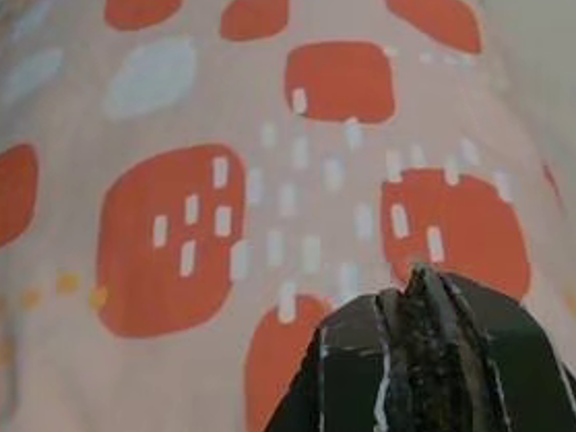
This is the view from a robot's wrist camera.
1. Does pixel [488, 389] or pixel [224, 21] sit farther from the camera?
pixel [224, 21]
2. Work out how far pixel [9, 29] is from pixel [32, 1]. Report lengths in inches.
1.1in
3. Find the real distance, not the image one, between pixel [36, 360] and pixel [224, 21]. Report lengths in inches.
8.0in
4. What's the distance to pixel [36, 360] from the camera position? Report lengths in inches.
12.9in
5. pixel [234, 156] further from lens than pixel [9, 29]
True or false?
false
